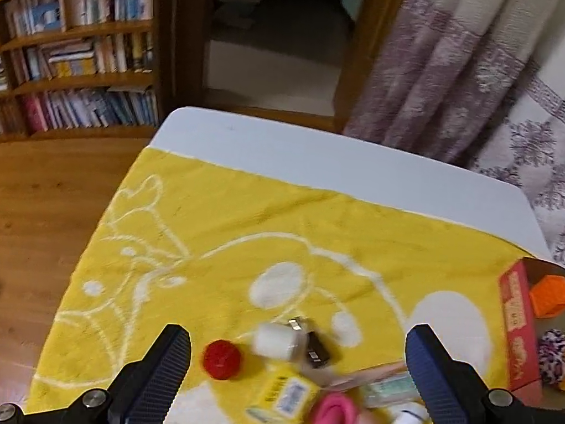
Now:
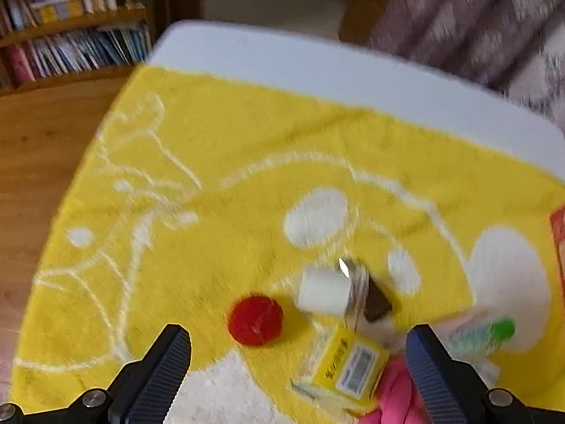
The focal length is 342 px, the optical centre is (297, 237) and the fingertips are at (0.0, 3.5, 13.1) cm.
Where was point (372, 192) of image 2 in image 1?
[325, 265]
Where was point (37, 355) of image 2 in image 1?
[54, 372]
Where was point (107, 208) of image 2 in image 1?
[115, 268]
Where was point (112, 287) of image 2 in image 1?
[116, 328]
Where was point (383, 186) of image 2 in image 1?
[335, 259]
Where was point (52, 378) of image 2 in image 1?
[64, 391]
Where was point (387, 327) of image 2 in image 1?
[328, 372]
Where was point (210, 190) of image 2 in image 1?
[194, 259]
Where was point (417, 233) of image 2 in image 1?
[362, 298]
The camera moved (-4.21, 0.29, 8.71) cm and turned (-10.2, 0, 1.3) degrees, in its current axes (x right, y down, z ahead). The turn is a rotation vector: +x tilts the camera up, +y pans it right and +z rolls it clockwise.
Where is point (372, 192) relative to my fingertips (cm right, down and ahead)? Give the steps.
Same point in image 1: (325, 265)
Lens distortion: small
Corrected for the turn = (325, 265) rotated by (10.2, 0, -1.3) degrees = (325, 203)
Parallax in x = 325 - 372 = -47 px
Pixels from centre = 325 - 297 = 28 px
Depth = (focal length * move right - pixels from centre * move ahead) / parallax = (342 * (-4.21) - 28 * 8.71) / (-47) = (-1439.82 - 243.88) / (-47) = -1683.7 / (-47) = 35.8 cm
Right of the camera ~ 8.1 cm
Down from the camera ~ -4.7 cm
Offset = (right, down, depth) - fingertips = (8.1, -4.7, 35.8) - (0.0, 3.5, 13.1) = (8.1, -8.2, 22.7) cm
If I closed now, would that point be between the fingertips? no
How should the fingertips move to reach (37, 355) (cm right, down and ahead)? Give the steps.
Same point in image 1: (54, 372)
Lens distortion: too large to triangulate
Depth ~ 21.0 cm
Right of the camera ~ -21.5 cm
Down from the camera ~ 9.8 cm
Offset = (right, down, depth) - fingertips = (-21.5, 9.8, 21.0) - (0.0, 3.5, 13.1) = (-21.5, 6.3, 7.9) cm
If I closed now, would that point be between the fingertips? no
